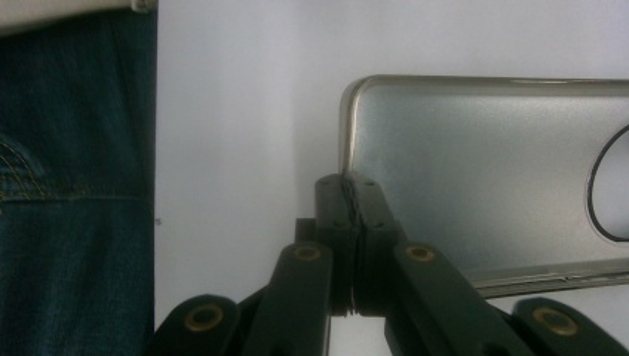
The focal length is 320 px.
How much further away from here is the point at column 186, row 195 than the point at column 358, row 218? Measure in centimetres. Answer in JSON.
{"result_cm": 7.0}

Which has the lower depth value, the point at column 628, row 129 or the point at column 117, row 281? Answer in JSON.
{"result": "point at column 628, row 129"}

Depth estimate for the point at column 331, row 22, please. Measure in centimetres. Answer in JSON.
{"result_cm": 15.6}

